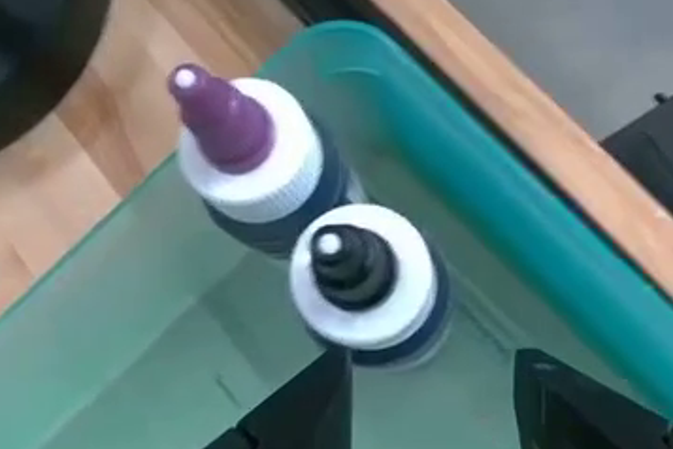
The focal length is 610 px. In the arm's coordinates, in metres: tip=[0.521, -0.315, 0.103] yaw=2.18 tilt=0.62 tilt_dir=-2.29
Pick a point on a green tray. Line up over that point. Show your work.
Green tray: pixel (151, 338)
Where the gripper would land: (462, 394)
Offset right in the image ≈ -0.111 m
Offset up in the image ≈ 0.019 m
Image right, in the arm's axes = (cos(yaw), sin(yaw)) = (cos(2.18), sin(2.18)) = (-0.572, 0.820)
Image up, in the arm's axes = (-sin(yaw), cos(yaw)) = (-0.820, -0.572)
Move = offset right · image right + offset up · image up = -0.111 · (-0.572, 0.820) + 0.019 · (-0.820, -0.572) = (0.048, -0.102) m
New position = tip + move = (0.521, -0.315) + (0.048, -0.102) = (0.569, -0.417) m
Length of the move = √(0.048² + (-0.102)²) = 0.113 m
Lined up before the move (within 0.02 m)? 0.113 ≥ 0.02, so no
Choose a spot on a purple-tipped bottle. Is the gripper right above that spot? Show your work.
Purple-tipped bottle: pixel (268, 174)
Where the gripper would land: (462, 394)
Offset right in the image ≈ -0.033 m
Offset up in the image ≈ 0.038 m
Image right, in the arm's axes = (cos(yaw), sin(yaw)) = (cos(2.18), sin(2.18)) = (-0.572, 0.820)
Image up, in the arm's axes = (-sin(yaw), cos(yaw)) = (-0.820, -0.572)
Move = offset right · image right + offset up · image up = -0.033 · (-0.572, 0.820) + 0.038 · (-0.820, -0.572) = (-0.012, -0.049) m
New position = tip + move = (0.521, -0.315) + (-0.012, -0.049) = (0.509, -0.364) m
Length of the move = √((-0.012)² + (-0.049)²) = 0.050 m
Lined up (within 0.02 m)? 0.050 ≥ 0.02, so no
